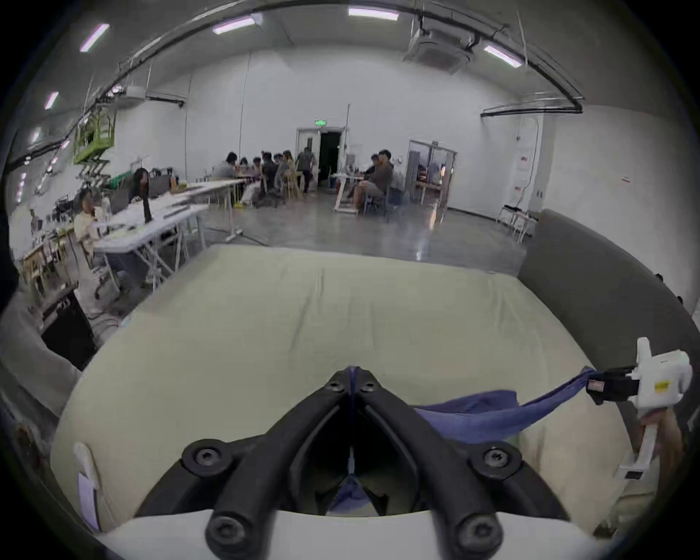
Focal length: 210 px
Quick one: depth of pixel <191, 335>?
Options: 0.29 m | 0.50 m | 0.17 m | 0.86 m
0.50 m
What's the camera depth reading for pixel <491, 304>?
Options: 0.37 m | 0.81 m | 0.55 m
0.81 m
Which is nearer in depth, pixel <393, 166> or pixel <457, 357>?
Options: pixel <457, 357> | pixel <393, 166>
pixel <457, 357>
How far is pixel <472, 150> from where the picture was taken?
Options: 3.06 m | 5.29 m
5.29 m
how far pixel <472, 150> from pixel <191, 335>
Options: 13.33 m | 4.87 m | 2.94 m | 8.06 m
8.06 m
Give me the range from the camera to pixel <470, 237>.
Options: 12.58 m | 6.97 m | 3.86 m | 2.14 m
3.86 m
